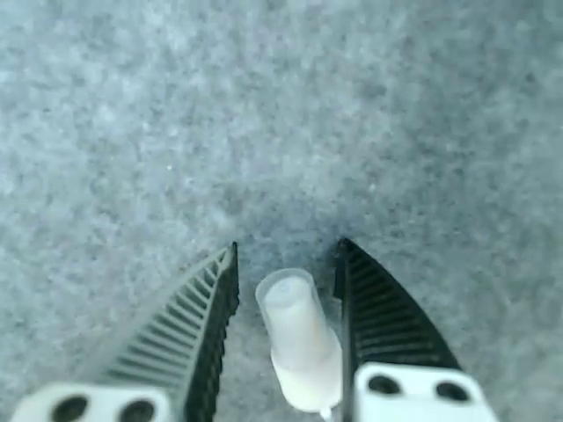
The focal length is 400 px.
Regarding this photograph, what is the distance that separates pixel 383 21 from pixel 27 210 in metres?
0.127

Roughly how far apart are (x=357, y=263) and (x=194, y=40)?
77 mm

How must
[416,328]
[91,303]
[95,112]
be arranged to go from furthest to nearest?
[91,303] > [95,112] > [416,328]

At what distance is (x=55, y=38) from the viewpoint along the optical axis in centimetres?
10.9

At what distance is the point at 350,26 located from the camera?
0.106 metres

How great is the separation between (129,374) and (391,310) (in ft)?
0.196

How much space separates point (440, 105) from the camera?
0.114 metres

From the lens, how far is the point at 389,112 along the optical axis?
0.379ft

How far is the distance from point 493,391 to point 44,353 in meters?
0.190

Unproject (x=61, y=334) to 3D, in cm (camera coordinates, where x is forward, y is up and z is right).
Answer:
(16.3, -4.9, -8.9)

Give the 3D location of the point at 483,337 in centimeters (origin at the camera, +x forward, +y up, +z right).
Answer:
(15.4, -4.7, 7.9)

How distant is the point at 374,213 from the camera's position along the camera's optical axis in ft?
0.430

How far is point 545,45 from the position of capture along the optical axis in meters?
0.105

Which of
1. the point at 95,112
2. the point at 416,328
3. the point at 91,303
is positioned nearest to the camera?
the point at 416,328

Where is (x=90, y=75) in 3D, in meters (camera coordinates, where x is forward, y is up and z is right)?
(0.114, 0.040, -0.054)

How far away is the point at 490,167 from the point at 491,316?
6.1 cm

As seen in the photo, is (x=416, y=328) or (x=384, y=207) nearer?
(x=416, y=328)

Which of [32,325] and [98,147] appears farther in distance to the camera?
[32,325]

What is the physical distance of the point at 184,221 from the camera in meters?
0.135

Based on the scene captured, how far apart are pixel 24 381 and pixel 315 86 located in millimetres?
179

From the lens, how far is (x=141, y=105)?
0.385ft

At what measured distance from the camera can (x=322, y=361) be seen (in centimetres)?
14.0

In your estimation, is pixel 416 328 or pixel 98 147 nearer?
pixel 416 328
